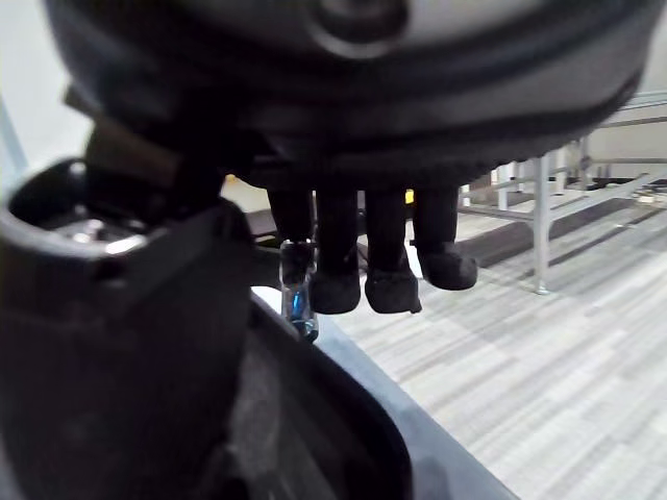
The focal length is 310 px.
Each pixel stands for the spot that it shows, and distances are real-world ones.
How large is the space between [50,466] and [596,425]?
3.265 feet

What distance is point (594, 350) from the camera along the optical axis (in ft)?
3.059

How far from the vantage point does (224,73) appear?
46 mm

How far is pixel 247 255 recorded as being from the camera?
68mm

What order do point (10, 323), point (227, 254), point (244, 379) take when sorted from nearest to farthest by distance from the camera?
1. point (10, 323)
2. point (227, 254)
3. point (244, 379)

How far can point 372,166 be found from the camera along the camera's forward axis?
6.3 cm

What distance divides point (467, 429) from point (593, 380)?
1.258 ft

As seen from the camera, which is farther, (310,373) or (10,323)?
(310,373)

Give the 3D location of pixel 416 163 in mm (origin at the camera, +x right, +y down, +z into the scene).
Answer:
(16, -19, 64)

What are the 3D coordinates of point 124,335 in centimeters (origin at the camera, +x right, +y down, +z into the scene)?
(-3.4, 1.2, 4.9)

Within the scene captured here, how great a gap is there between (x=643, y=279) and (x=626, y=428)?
80.8 centimetres

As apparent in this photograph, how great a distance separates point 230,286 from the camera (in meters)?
0.065

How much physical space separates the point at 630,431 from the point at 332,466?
0.928 meters

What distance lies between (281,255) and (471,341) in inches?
43.91

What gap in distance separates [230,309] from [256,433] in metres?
0.062

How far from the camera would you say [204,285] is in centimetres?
6.1

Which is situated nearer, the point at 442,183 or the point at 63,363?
the point at 63,363

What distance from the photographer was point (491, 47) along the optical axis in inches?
1.75

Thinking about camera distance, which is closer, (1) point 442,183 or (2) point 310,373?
(1) point 442,183

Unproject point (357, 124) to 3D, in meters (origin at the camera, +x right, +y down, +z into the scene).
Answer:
(0.003, -0.023, 0.054)

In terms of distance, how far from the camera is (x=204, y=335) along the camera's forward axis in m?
0.061

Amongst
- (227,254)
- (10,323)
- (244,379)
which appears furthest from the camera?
(244,379)

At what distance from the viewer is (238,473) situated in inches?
3.86
